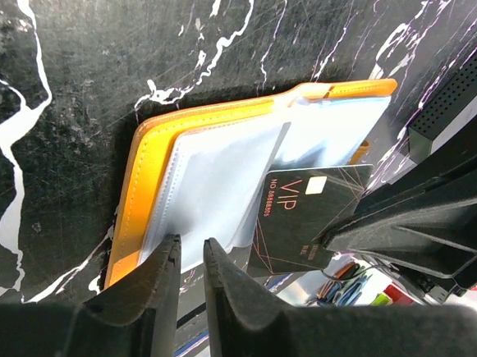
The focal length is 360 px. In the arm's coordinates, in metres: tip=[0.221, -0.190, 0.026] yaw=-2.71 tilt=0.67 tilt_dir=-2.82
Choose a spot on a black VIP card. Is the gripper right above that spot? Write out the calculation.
Black VIP card: pixel (309, 197)
Spot straight below the gripper: (182, 234)
Gap right in the picture: about 0.068 m
Gap up in the picture: about -0.013 m (as if seen from straight overhead; perspective puts the point's pixel above the landing spot)
Picture right, in the arm's axes = (cos(yaw), sin(yaw)) = (cos(-2.71), sin(-2.71)) = (-0.908, -0.418)
Picture up, in the arm's axes = (-sin(yaw), cos(yaw)) = (0.418, -0.908)
Move = gap right * picture right + gap up * picture up = 0.068 * (-0.908, -0.418) + (-0.013) * (0.418, -0.908) = (-0.067, -0.017) m
New position = tip + move = (0.221, -0.190) + (-0.067, -0.017) = (0.154, -0.207) m
Distance to move = sqrt((-0.067)^2 + (-0.017)^2) = 0.069 m
Lined up (within 0.02 m)? 0.069 >= 0.02, so no
